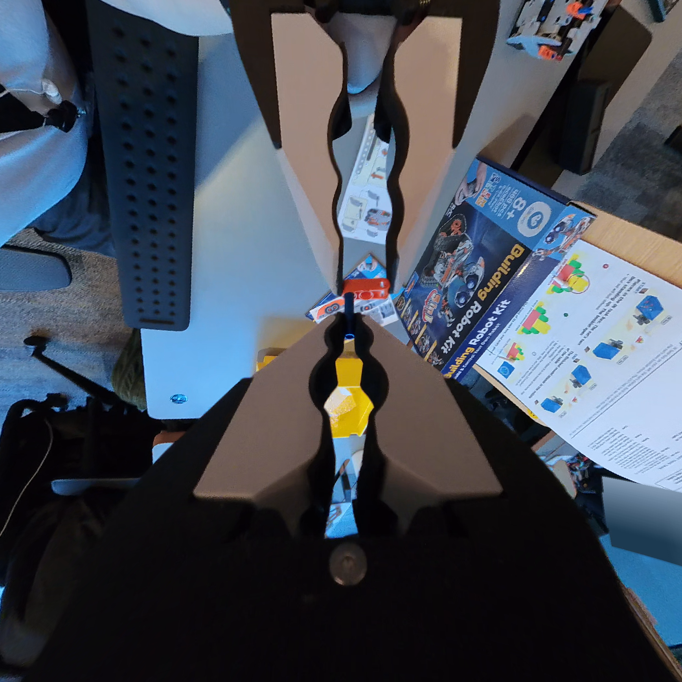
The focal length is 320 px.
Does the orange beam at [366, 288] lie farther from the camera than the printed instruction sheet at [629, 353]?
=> no
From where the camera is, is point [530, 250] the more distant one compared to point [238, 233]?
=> no
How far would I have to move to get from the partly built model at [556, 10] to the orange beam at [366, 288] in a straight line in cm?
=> Approximately 46.6 cm.
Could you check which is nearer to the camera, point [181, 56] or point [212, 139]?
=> Point [181, 56] sits closer.
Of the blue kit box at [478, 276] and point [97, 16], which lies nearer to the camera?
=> That's point [97, 16].
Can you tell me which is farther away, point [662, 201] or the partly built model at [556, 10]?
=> Point [662, 201] is further away.
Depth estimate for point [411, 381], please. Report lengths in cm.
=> Point [411, 381] sits about 9.3 cm away.
